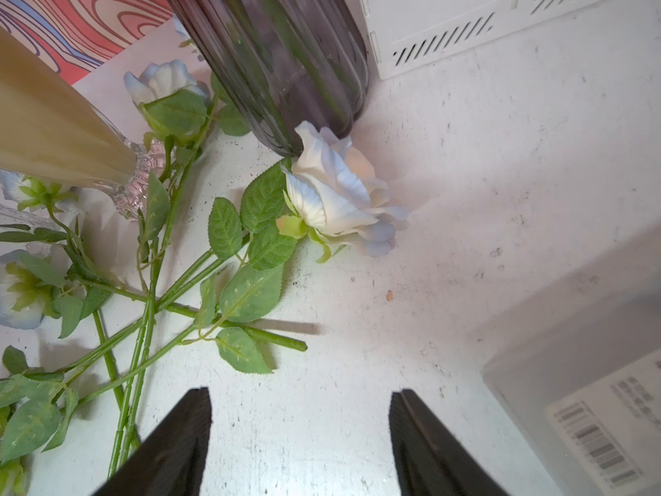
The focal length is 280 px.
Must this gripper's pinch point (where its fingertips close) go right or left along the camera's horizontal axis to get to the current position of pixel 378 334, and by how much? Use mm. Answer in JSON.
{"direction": "right", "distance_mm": 38}

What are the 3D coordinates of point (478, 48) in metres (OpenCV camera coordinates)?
(0.101, -0.128, 0.202)

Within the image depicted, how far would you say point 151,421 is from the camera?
23.1 cm

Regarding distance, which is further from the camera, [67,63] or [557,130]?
[67,63]

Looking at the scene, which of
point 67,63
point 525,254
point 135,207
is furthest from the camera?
point 67,63

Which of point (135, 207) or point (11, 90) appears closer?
point (11, 90)

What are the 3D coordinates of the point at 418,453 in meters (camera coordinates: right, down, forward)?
(0.023, 0.052, 0.077)

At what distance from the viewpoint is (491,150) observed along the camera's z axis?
184mm

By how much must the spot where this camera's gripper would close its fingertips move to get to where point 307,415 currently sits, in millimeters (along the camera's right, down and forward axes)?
(-8, 55, 92)

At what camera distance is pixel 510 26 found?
19.0 centimetres

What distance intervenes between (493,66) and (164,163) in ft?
0.970

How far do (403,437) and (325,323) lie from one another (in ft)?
0.367

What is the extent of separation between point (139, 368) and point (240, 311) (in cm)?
12.5

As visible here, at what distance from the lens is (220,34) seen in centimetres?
14.4

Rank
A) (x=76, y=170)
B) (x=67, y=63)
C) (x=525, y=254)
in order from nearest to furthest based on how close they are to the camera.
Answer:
(x=525, y=254), (x=76, y=170), (x=67, y=63)

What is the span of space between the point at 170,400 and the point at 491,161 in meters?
0.298

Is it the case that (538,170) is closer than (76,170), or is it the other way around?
(538,170)

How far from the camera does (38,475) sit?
26.4cm

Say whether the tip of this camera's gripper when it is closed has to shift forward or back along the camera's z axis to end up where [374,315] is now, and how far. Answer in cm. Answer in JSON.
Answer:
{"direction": "forward", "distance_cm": 9.2}

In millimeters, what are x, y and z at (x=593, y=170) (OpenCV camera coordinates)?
(141, -39, 164)

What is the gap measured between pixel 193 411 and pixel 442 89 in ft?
0.751

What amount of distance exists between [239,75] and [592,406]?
228 millimetres

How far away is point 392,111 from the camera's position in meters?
0.214

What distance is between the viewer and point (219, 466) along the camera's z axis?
20.0 cm

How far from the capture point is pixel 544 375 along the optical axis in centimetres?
13.2

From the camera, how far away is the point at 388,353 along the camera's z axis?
0.179 meters

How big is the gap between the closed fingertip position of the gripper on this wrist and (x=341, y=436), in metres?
0.104
